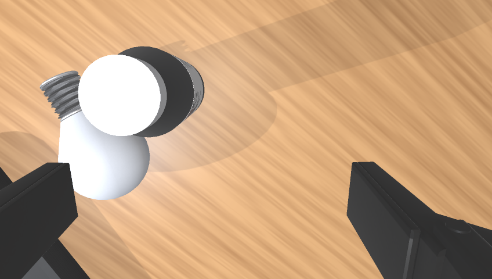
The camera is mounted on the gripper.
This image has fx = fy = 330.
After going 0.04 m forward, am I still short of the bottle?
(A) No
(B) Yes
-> (A) No
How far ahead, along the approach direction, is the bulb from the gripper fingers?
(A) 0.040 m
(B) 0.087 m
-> (B) 0.087 m
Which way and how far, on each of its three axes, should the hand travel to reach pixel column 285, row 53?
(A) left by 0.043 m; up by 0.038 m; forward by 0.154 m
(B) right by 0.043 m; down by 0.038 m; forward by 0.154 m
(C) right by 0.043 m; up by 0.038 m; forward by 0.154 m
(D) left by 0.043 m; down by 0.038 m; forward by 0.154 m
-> (C) right by 0.043 m; up by 0.038 m; forward by 0.154 m
